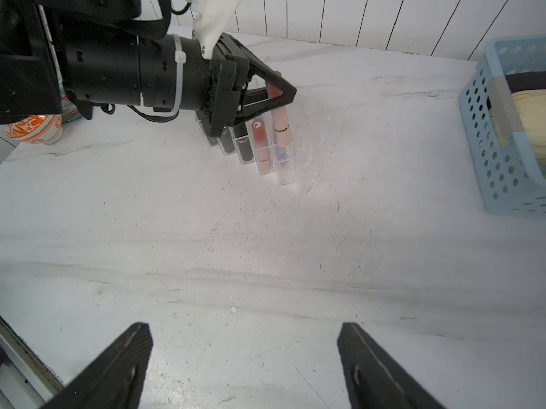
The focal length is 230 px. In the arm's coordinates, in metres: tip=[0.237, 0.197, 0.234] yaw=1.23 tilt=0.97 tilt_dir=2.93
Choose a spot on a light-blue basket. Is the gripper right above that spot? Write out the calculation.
Light-blue basket: at (516, 191)
Where the gripper would land: (277, 336)
Error right in the image: about 0.285 m
Error up in the image: about 0.138 m
Image right, in the arm's axes = (cos(yaw), sin(yaw)) = (cos(1.23), sin(1.23)) = (0.334, 0.942)
Image up, in the arm's axes = (-sin(yaw), cos(yaw)) = (-0.942, 0.334)
Move = error right * image right + error up * image up = 0.285 * (0.334, 0.942) + 0.138 * (-0.942, 0.334) = (-0.035, 0.315) m
Goal = tip + move = (0.237, 0.197) + (-0.035, 0.315) = (0.202, 0.512) m
Length of the move = sqrt((-0.035)^2 + 0.315^2) = 0.317 m
Lined up (within 0.02 m)? 0.317 >= 0.02, so no
